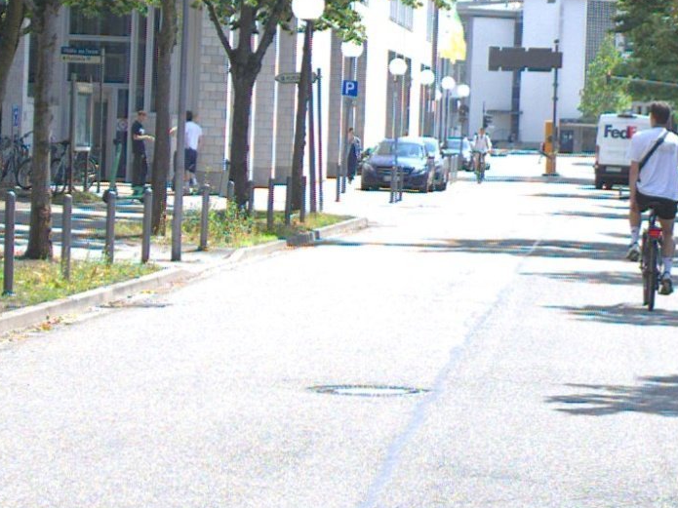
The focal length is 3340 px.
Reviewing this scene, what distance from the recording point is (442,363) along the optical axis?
23.5 m

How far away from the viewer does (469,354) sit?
961 inches

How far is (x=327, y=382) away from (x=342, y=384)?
13cm

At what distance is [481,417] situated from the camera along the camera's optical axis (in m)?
18.9

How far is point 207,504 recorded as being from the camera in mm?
14382

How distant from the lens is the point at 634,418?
19263mm

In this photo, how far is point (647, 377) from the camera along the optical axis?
74.7ft

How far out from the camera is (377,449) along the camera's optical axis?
16844mm

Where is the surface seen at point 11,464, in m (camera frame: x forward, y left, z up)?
(15.70, 1.54, -0.98)

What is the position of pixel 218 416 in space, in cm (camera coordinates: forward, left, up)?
(1834, 66, -89)

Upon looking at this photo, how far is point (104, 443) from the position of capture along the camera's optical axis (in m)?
16.8

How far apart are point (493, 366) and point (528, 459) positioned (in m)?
6.48

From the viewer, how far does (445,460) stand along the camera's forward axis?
1639 cm

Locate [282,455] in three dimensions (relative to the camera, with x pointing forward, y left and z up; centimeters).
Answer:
(1653, 28, -99)
